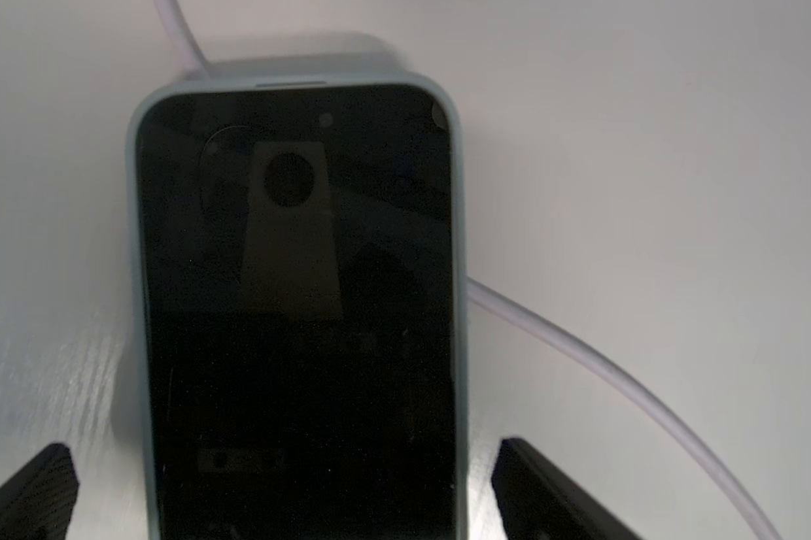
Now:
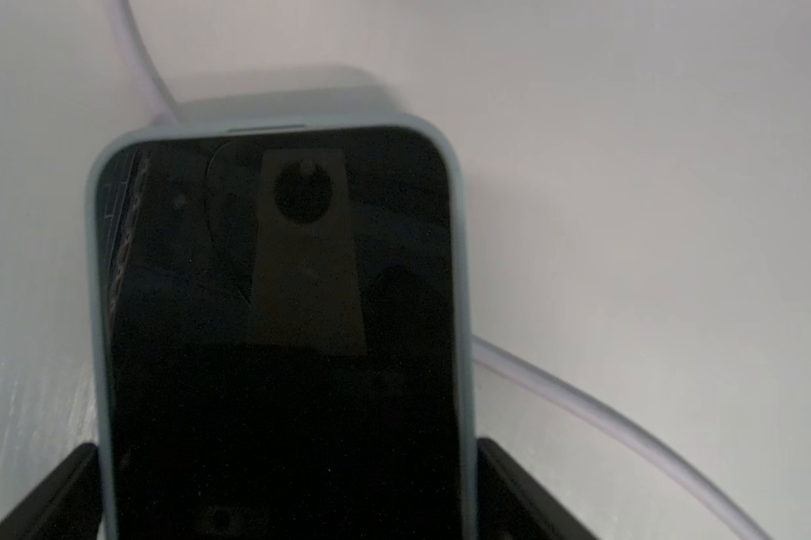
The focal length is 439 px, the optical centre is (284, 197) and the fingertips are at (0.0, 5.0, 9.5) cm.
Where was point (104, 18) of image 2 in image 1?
out of view
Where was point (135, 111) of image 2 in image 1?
[168, 68]
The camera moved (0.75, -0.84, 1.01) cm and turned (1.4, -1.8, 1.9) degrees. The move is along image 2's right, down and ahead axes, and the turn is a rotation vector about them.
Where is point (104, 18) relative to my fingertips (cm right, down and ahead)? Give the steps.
Same point in image 1: out of view, so can't triangulate
Depth ≈ 9.7 cm
Right of the camera ≈ -4.0 cm
Down from the camera ≈ -3.7 cm
Offset = (right, down, depth) − fingertips = (-4.0, -3.7, 9.7) − (0.0, 5.0, 9.5) = (-4.0, -8.7, 0.2) cm
Between the fingers? no
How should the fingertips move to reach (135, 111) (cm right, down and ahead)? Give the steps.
Same point in image 1: (168, 68)
Lens distortion: small
Without the rotation = (168, 68) rotated by (-1.4, 1.8, -1.9) degrees = (179, 84)
Disparity in x = 179 − 135 = 44 px
Pixels from centre = 179 − 284 = -105 px
Depth = (focal length × move right − pixels from centre × move ahead) ÷ disparity = (439 × 0.75 − (-105) × 1.01) ÷ 44 = (329.25 − (-106.05)) ÷ 44 = 435.3 ÷ 44 = 9.9 cm
Right of the camera = (x − centre x) × depth ÷ focal length = (135 − 284) × 9.9 ÷ 439 = -3.4 cm
Down from the camera = (y − centre y) × depth ÷ focal length = (111 − 197) × 9.9 ÷ 439 = -1.9 cm
Offset = (right, down, depth) − fingertips = (-3.4, -1.9, 9.9) − (0.0, 5.0, 9.5) = (-3.4, -6.9, 0.4) cm
Between the fingers? no
